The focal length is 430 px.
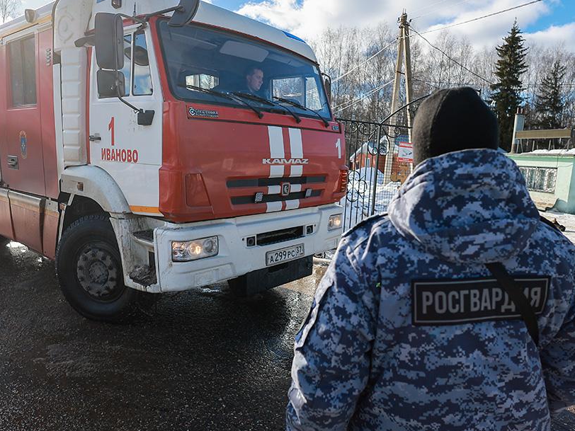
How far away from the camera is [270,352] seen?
3.86 m

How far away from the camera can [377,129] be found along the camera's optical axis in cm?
742

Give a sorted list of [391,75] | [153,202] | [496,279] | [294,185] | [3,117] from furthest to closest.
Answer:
1. [391,75]
2. [3,117]
3. [294,185]
4. [153,202]
5. [496,279]

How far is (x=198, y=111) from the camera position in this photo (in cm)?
340

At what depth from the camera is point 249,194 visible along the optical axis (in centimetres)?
378

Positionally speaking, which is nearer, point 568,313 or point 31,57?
point 568,313

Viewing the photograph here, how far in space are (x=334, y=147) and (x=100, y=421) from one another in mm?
3188

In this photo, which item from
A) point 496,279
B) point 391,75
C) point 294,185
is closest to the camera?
point 496,279

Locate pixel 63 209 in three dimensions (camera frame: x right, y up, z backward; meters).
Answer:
(-2.25, 0.05, -4.43)

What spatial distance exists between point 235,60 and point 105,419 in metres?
3.06

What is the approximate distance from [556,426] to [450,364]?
2.42 meters

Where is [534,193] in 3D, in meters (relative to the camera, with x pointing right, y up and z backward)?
(10.96, 0.97, -18.80)

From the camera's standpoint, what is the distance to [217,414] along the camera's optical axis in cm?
290

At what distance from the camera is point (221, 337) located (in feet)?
13.5

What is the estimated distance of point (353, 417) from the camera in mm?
1316

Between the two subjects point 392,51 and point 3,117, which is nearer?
point 3,117

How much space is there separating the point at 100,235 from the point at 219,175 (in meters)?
1.38

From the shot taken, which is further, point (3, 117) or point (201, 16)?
point (3, 117)

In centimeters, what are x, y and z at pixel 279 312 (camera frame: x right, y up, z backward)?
(-9, -109, -483)

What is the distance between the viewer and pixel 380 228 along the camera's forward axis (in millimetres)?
1184

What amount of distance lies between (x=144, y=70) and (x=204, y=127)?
2.34ft

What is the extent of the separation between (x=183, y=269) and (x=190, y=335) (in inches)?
41.7

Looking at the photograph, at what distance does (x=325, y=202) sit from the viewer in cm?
462
